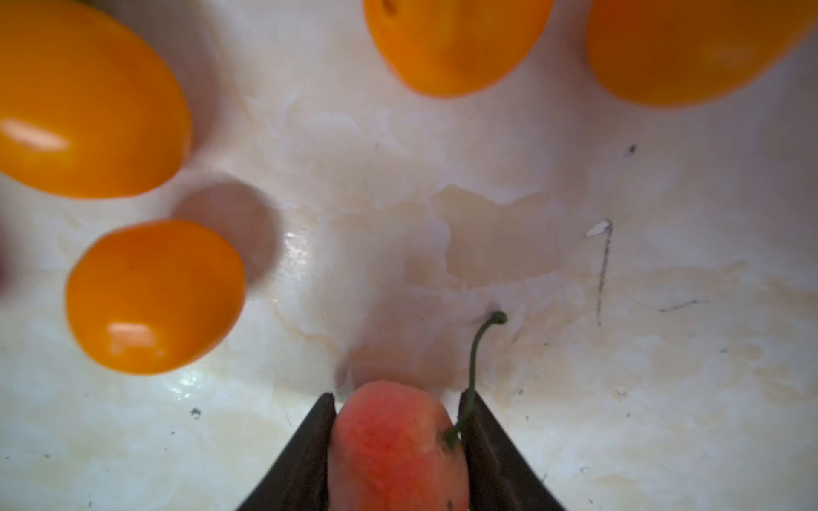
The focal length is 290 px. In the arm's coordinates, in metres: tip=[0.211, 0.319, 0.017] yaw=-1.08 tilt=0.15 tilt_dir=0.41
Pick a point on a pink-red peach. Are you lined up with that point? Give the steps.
Pink-red peach: pixel (394, 437)
Going straight down, the gripper lands at: (395, 389)
Offset right in the image ≈ 0.000 m
Offset up in the image ≈ 0.010 m (measured in the arm's xy plane; from this camera angle, the point appears below the landing spot)
Image right, in the arm's axes = (cos(yaw), sin(yaw)) = (cos(-1.08), sin(-1.08)) = (0.471, -0.882)
Image up, in the arm's axes = (-sin(yaw), cos(yaw)) = (0.882, 0.471)
Move = offset right · image right + offset up · image up = 0.000 · (0.471, -0.882) + 0.010 · (0.882, 0.471) = (0.009, 0.005) m
New position = tip + move = (0.211, 0.319) + (0.009, 0.005) = (0.220, 0.324) m
Length of the move = √(0.009² + 0.005²) = 0.010 m
Lined up (within 0.02 m)? 0.010 < 0.02, so yes
